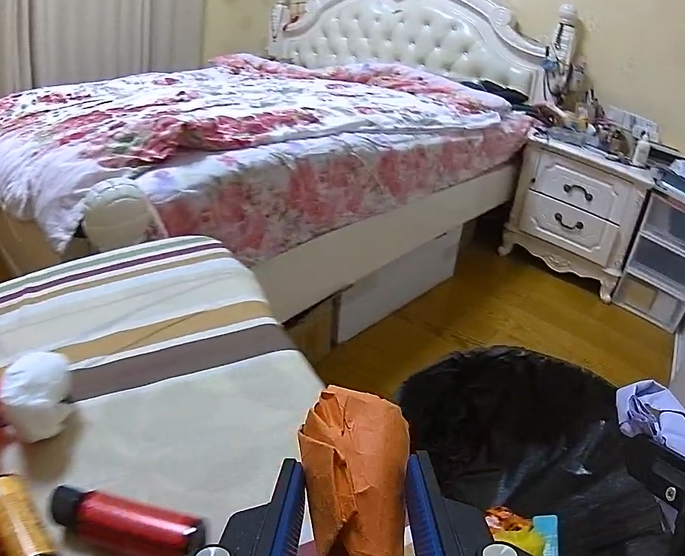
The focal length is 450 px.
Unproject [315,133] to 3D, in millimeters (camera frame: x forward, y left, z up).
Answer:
(874, 55, 291)

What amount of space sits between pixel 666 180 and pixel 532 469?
1.52 meters

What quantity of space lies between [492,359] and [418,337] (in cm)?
94.8

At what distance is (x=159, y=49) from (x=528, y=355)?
310.9cm

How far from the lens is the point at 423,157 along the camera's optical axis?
3.662 feet

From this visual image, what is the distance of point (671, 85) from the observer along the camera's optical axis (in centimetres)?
147.7

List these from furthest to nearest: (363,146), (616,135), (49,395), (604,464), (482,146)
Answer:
(616,135) > (482,146) > (363,146) > (604,464) > (49,395)

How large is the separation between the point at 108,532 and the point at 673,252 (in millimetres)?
1878

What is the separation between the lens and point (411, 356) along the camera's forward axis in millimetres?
1247

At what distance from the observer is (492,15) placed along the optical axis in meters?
1.83

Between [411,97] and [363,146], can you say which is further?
[411,97]

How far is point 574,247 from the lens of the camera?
163.5 centimetres

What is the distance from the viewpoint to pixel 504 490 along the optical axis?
0.39m

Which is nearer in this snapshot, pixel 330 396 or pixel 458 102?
pixel 330 396

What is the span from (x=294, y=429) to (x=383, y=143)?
34.28 inches

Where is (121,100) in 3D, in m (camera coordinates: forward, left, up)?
(1.248, 0.695, 0.596)

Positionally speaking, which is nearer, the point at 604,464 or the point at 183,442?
the point at 183,442

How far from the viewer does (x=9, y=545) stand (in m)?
0.12

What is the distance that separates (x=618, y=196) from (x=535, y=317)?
1.923 ft

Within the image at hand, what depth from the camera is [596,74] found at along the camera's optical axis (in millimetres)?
1690

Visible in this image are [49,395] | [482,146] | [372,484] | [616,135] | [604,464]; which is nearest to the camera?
[372,484]

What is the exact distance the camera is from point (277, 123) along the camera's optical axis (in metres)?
0.86

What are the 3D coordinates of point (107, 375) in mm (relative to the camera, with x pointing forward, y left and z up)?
(235, 138, -52)
